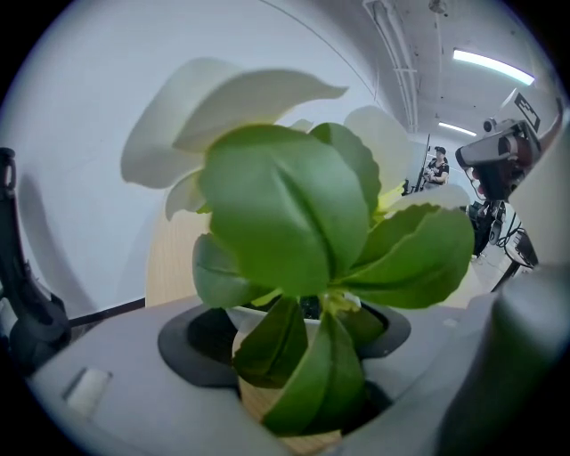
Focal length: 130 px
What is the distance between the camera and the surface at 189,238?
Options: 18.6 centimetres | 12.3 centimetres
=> 18.6 centimetres
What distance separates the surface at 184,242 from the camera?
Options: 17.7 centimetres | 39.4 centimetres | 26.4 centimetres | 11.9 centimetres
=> 17.7 centimetres
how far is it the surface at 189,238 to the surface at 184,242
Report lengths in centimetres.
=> 1.1 centimetres
